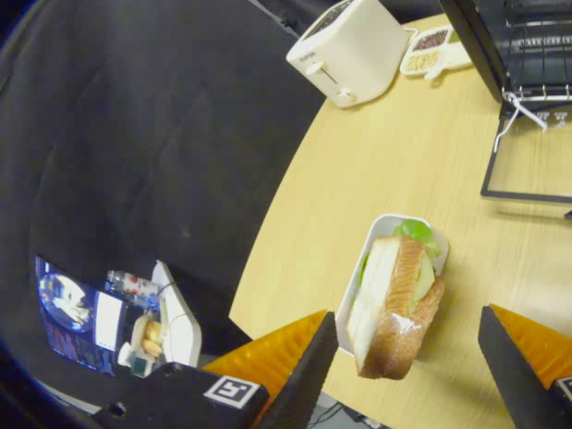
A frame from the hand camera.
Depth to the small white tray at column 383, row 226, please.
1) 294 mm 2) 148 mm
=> 1) 294 mm
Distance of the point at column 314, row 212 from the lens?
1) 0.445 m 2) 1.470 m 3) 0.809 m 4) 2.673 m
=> 1) 0.445 m
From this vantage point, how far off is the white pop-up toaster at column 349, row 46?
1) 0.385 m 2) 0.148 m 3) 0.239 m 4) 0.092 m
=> 1) 0.385 m
